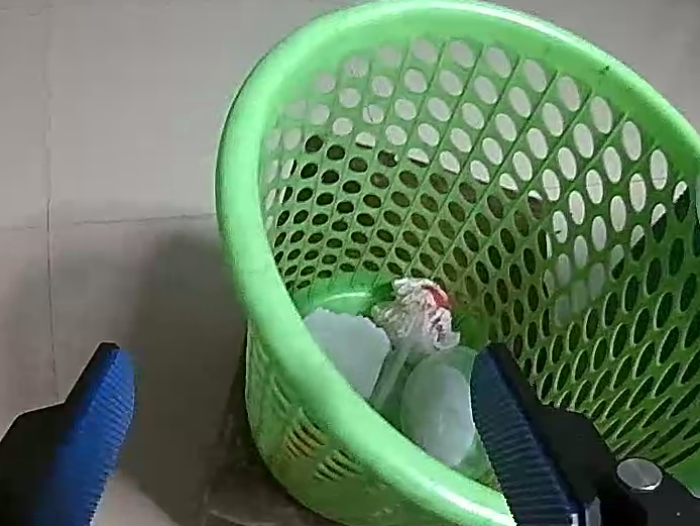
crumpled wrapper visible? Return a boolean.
True
